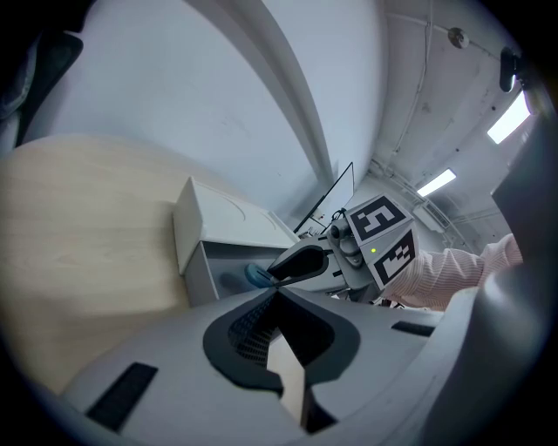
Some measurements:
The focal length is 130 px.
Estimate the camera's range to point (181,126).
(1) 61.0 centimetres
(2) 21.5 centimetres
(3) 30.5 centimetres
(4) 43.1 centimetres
4
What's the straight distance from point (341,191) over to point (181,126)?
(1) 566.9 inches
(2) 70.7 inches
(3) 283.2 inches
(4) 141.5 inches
2
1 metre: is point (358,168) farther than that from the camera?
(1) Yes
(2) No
1
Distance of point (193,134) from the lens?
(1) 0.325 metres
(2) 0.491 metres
2
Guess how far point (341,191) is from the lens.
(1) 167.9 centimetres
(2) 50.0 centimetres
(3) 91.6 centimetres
1
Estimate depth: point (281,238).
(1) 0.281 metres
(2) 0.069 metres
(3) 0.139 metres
1
